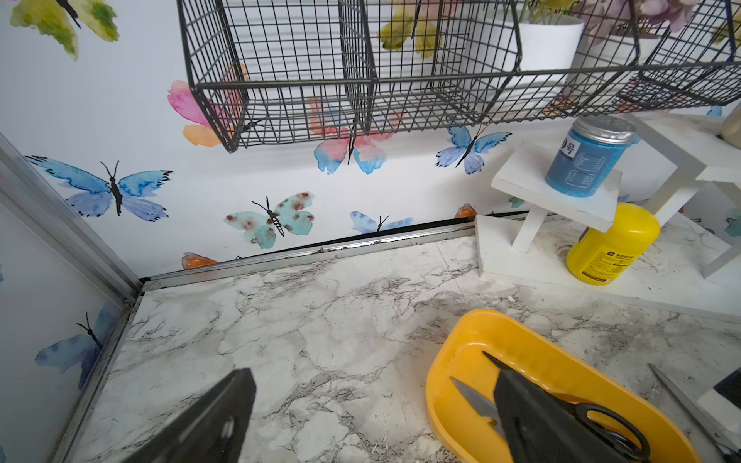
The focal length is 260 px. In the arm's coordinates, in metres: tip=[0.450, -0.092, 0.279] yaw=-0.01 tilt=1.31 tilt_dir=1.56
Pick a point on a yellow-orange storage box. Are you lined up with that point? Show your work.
Yellow-orange storage box: pixel (440, 361)
Where the gripper would land, going straight down: below the image
Offset right in the image ≈ 0.084 m
Offset up in the image ≈ 0.098 m
Image right, in the arm's axes = (cos(yaw), sin(yaw)) = (cos(-0.01), sin(-0.01)) = (1.000, -0.010)
Image up, in the arm's axes = (-sin(yaw), cos(yaw)) = (0.010, 1.000)
Move = offset right × image right + offset up × image up = 0.084 × (1.000, -0.010) + 0.098 × (0.010, 1.000) = (0.085, 0.097) m
Target = tip + move = (0.450, -0.092) + (0.085, 0.097) = (0.535, 0.005) m
Length of the move = √(0.085² + 0.097²) = 0.129 m
Lined up (within 0.02 m)? 0.129 ≥ 0.02, so no
